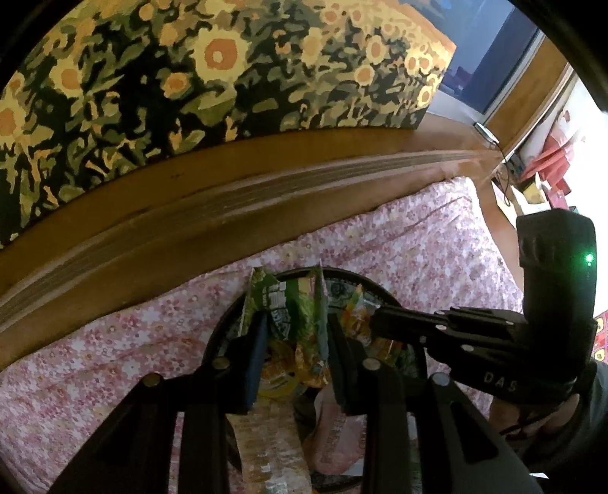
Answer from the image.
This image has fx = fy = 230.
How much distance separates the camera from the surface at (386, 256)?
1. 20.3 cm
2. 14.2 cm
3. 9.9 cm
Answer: 1
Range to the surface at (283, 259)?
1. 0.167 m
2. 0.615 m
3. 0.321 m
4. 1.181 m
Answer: 1
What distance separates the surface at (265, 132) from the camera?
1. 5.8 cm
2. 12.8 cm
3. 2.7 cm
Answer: 2
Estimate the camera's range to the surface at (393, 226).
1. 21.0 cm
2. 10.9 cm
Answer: 1
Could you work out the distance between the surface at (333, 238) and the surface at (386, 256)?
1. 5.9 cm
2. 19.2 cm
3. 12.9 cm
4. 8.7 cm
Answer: 1
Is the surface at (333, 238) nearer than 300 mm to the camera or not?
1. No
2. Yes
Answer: 2
